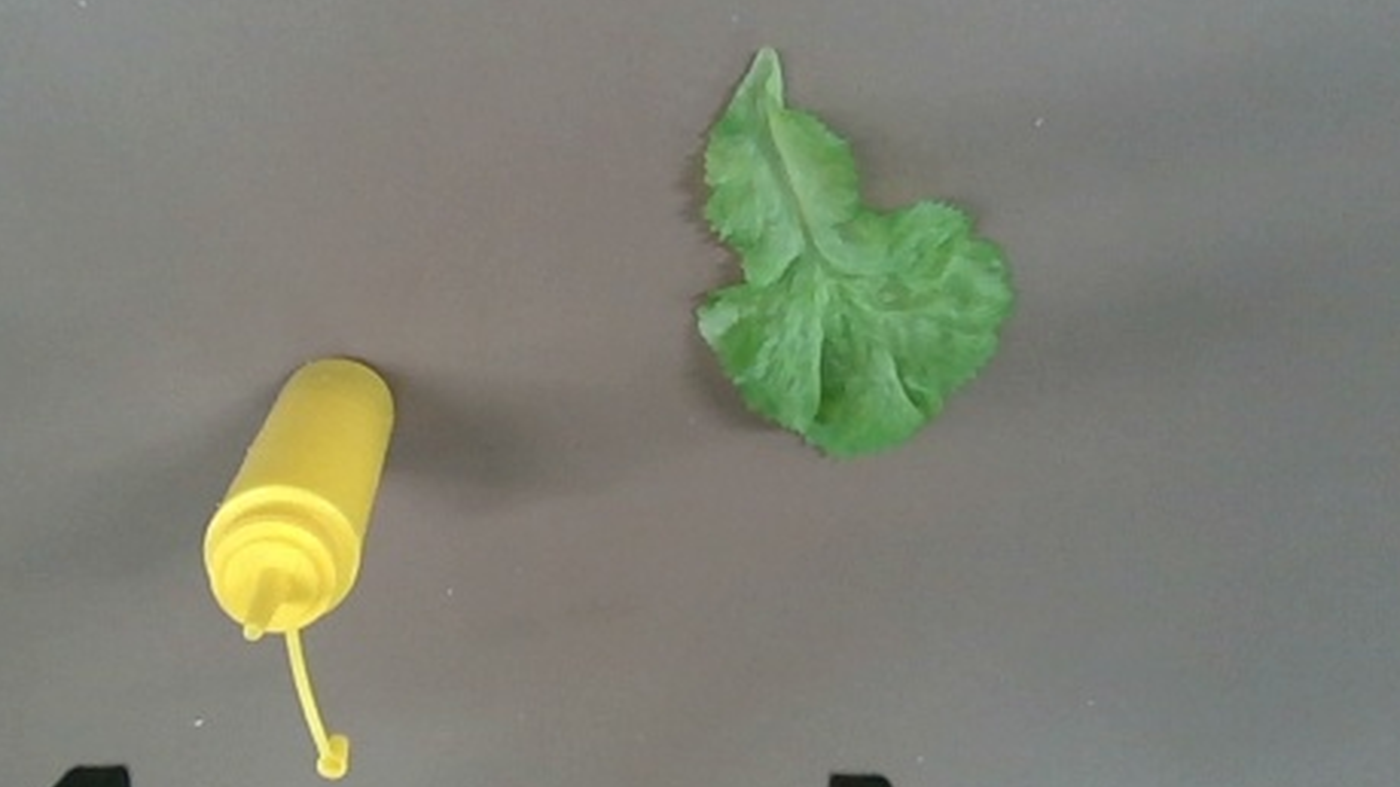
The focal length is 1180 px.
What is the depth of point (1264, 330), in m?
0.50
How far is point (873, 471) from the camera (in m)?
0.52
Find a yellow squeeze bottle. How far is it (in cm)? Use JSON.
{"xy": [288, 532], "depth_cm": 35.2}
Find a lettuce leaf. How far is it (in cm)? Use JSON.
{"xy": [861, 318], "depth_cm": 48.3}
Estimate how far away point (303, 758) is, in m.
0.55
